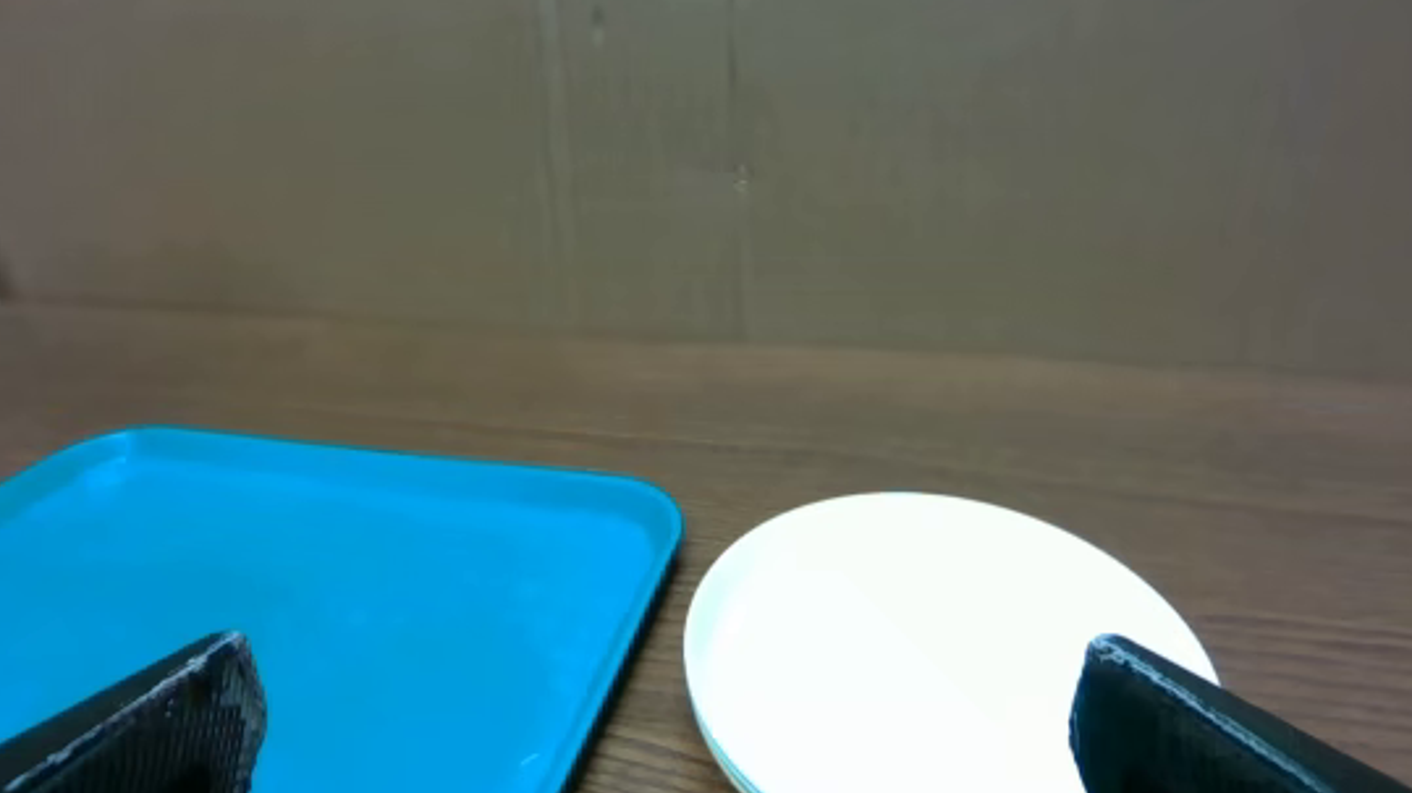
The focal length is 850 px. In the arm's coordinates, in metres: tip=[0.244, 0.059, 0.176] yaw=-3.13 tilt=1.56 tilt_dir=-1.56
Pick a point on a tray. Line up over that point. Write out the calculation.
Tray: at (305, 582)
Where the gripper would land: below the picture
Error right in the picture ≈ -0.192 m
Error up in the picture ≈ 0.261 m
Picture right, in the arm's axes = (cos(yaw), sin(yaw)) = (cos(-3.13), sin(-3.13)) = (-1.000, -0.012)
Picture up, in the arm's axes = (-sin(yaw), cos(yaw)) = (0.012, -1.000)
Move = error right * picture right + error up * picture up = -0.192 * (-1.000, -0.012) + 0.261 * (0.012, -1.000) = (0.195, -0.259) m
Goal = tip + move = (0.244, 0.059) + (0.195, -0.259) = (0.439, -0.200) m
Distance to move = sqrt(0.195^2 + (-0.259)^2) = 0.324 m
Lined up already (within 0.02 m)? 0.324 >= 0.02, so no
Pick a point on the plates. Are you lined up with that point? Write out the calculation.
Plates: at (936, 647)
Where the gripper would land: below the picture
Error right in the picture ≈ 0.095 m
Error up in the picture ≈ 0.188 m
Picture right, in the arm's axes = (cos(yaw), sin(yaw)) = (cos(-3.13), sin(-3.13)) = (-1.000, -0.012)
Picture up, in the arm's axes = (-sin(yaw), cos(yaw)) = (0.012, -1.000)
Move = error right * picture right + error up * picture up = 0.095 * (-1.000, -0.012) + 0.188 * (0.012, -1.000) = (-0.093, -0.189) m
Goal = tip + move = (0.244, 0.059) + (-0.093, -0.189) = (0.151, -0.130) m
Distance to move = sqrt((-0.093)^2 + (-0.189)^2) = 0.211 m
Lined up (within 0.02 m)? 0.211 >= 0.02, so no
